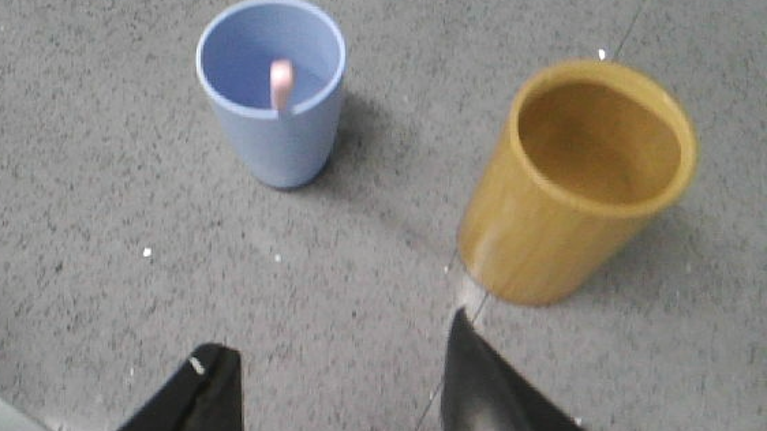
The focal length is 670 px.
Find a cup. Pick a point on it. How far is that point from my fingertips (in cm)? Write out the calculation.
Where the fingertips would meet: pixel (343, 388), depth ~ 11.7 cm
Cup: pixel (595, 152), depth ~ 35.8 cm
Forward = object depth - fingertip depth = 35.8 - 11.7 = 24.1 cm
Right of the fingertips ~ 14.0 cm
Down from the fingertips ~ -5.9 cm
Distance = sqrt(forward**2 + right**2 + down**2) = sqrt(24.1**2 + 14.0**2 + (-5.9)**2) = 28.5 cm
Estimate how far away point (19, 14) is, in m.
0.505
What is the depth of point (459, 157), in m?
0.446
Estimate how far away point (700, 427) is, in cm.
36.8
